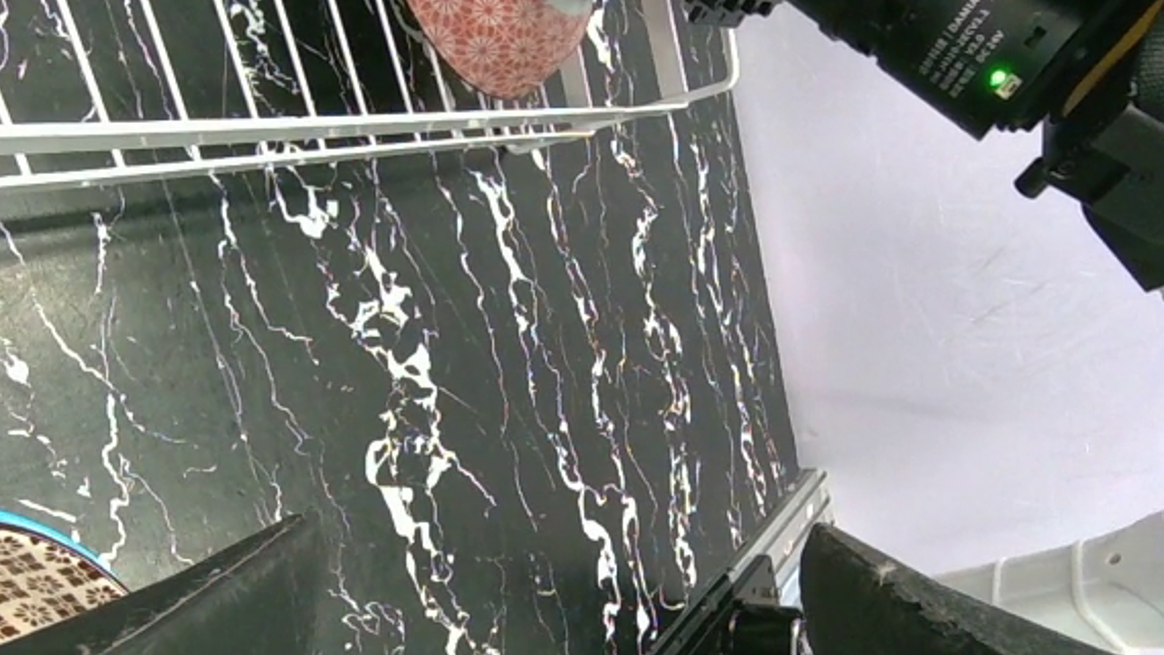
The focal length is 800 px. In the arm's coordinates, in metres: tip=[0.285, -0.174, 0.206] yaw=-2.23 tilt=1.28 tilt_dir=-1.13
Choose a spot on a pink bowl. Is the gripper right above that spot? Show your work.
Pink bowl: pixel (505, 17)
Spot straight below the gripper: (65, 540)
Offset right in the image ≈ 0.107 m
Offset up in the image ≈ 0.215 m
Image right, in the arm's axes = (cos(yaw), sin(yaw)) = (cos(-2.23), sin(-2.23)) = (-0.612, -0.790)
Image up, in the arm's axes = (-sin(yaw), cos(yaw)) = (0.790, -0.612)
Move = offset right * image right + offset up * image up = 0.107 * (-0.612, -0.790) + 0.215 * (0.790, -0.612) = (0.104, -0.216) m
Target = tip + move = (0.285, -0.174) + (0.104, -0.216) = (0.389, -0.390) m
Distance to move = sqrt(0.104^2 + (-0.216)^2) = 0.240 m
Lined up (within 0.02 m)? 0.240 >= 0.02, so no
